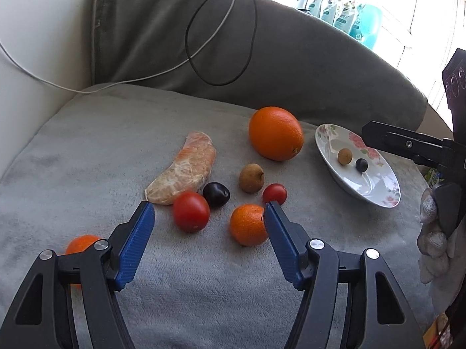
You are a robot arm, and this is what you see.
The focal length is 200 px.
Would the red tomato seen at [190, 206] make it through a 16 millimetres-wide passage?
no

I'd like the distance from the camera to the red tomato seen at [190, 206]. No need to be exact. Say it as you would aloud.
one hundred fifty-one millimetres

The peeled citrus segment seen at [190, 169] is how far from the camera? No need to be exact. Say it as you would aloud.
one hundred eighty-two millimetres

Find the depth of the grey blanket seen at [203, 296]. No need to be exact. Say it as you would aloud.
one hundred sixteen millimetres

